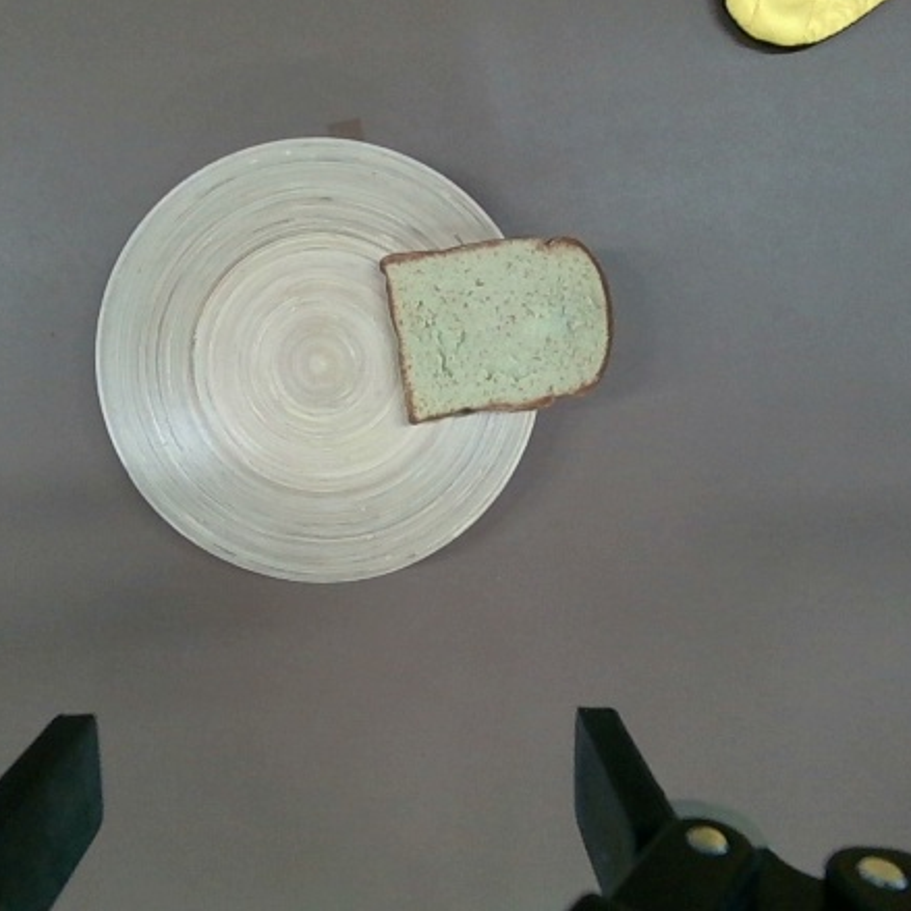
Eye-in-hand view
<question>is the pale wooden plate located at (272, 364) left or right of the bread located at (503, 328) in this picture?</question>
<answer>left</answer>
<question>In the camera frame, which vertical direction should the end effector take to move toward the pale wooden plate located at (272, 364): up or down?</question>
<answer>up</answer>
